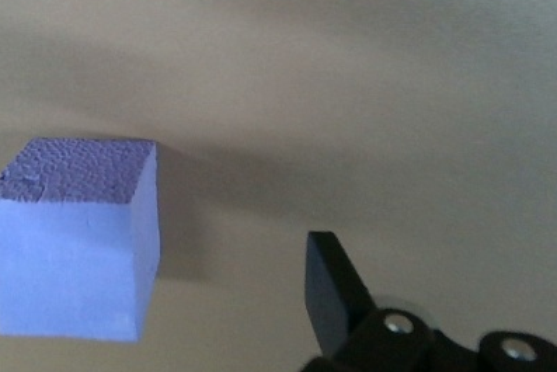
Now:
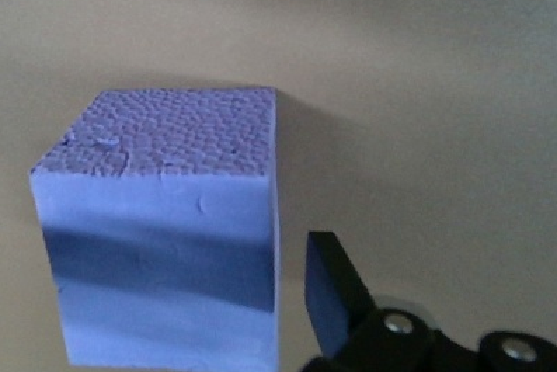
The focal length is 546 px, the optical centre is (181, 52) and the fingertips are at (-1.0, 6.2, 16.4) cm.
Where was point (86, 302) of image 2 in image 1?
[11, 289]
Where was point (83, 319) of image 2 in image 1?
[9, 301]
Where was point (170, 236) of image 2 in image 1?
[69, 243]
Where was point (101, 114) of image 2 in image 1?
[30, 157]
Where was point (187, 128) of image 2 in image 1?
[87, 169]
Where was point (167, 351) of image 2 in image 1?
[66, 324]
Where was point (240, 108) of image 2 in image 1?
[127, 156]
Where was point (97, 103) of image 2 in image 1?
[28, 148]
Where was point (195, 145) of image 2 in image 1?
[89, 182]
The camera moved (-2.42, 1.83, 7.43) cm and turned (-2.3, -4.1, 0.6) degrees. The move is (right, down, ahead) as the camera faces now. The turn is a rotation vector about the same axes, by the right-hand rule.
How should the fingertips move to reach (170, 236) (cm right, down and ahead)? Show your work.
In image 1: (69, 243)
Lens distortion: small
Corrected for the turn = (69, 243) rotated by (2.3, 4.1, -0.6) degrees = (112, 218)
Disparity in x = 112 - 170 = -58 px
Pixels from centre = 112 - 181 = -69 px
Depth = (focal length * move right - pixels from centre * move ahead) / disparity = (546 * (-2.42) - (-69) * 7.43) / (-58) = (-1321.32 - (-512.67)) / (-58) = -808.65 / (-58) = 13.9 cm
Right of the camera = (x - centre x) * depth / focal length = (170 - 181) * 13.9 / 546 = -0.3 cm
Down from the camera = (y - centre y) * depth / focal length = (236 - 52) * 13.9 / 546 = 4.7 cm
From the fingertips = (right, down, depth) - fingertips = (-0.3, 4.7, 13.9) - (-1.0, 6.2, 16.4) = (0.7, -1.5, -2.5) cm
Between the fingers? maybe
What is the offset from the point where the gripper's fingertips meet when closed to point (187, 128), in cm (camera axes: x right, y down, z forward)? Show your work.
In image 1: (87, 169)
Lens distortion: small
Corrected for the turn = (87, 169) rotated by (2.3, 4.1, -0.6) degrees = (128, 146)
Disparity in x = 128 - 187 = -59 px
Pixels from centre = 128 - 181 = -53 px
Depth = (focal length * move right - pixels from centre * move ahead) / disparity = (546 * (-2.42) - (-53) * 7.43) / (-59) = (-1321.32 - (-393.79)) / (-59) = -927.53 / (-59) = 15.7 cm
Right of the camera = (x - centre x) * depth / focal length = (187 - 181) * 15.7 / 546 = 0.2 cm
Down from the camera = (y - centre y) * depth / focal length = (128 - 52) * 15.7 / 546 = 2.2 cm
From the fingertips = (right, down, depth) - fingertips = (0.2, 2.2, 15.7) - (-1.0, 6.2, 16.4) = (1.2, -4.0, -0.7) cm
Between the fingers? no
